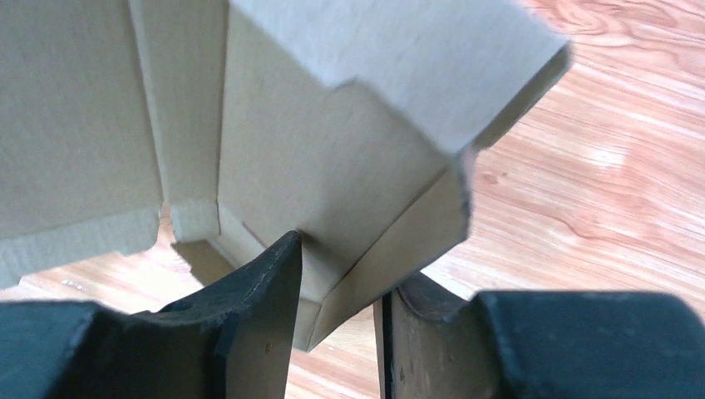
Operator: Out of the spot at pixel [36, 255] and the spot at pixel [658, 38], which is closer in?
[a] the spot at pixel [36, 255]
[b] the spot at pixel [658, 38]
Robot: a
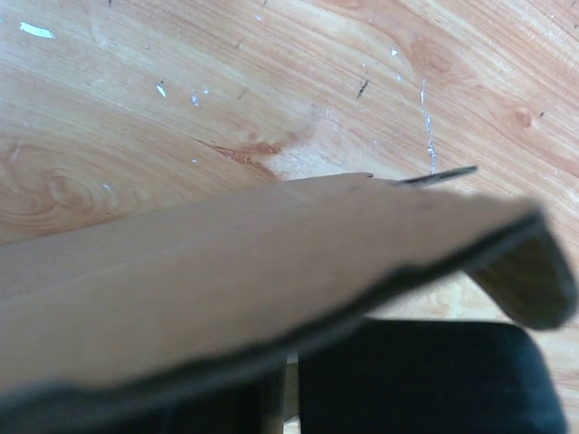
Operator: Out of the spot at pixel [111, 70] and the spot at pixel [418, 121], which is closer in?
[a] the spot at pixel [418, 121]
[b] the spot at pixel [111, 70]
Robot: b
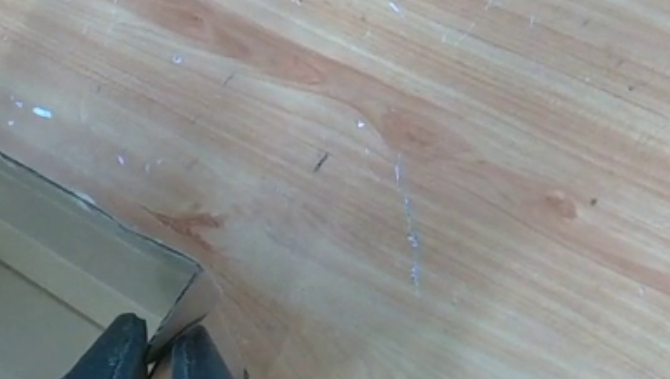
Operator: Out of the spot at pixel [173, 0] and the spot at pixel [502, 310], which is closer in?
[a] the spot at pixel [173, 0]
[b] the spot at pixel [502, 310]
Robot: b
